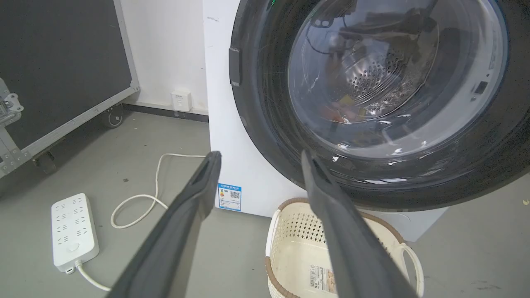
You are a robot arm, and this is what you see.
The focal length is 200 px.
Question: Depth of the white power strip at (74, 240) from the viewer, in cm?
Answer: 51.1 cm

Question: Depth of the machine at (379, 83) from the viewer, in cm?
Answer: 38.6 cm

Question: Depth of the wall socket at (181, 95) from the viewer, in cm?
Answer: 103.4 cm

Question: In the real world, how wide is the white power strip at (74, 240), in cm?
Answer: 10.7 cm

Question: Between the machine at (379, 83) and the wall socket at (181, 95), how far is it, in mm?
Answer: 926 mm

